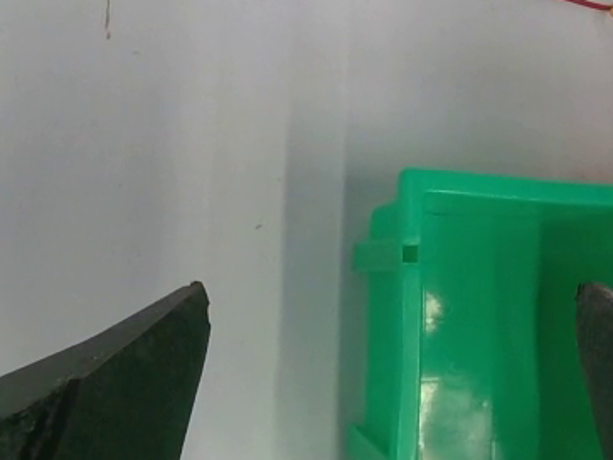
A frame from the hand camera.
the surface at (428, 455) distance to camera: 336 millimetres
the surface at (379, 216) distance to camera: 310 millimetres
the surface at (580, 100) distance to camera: 370 millimetres
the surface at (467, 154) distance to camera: 354 millimetres
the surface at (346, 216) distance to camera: 339 millimetres
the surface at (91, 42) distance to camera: 322 millimetres
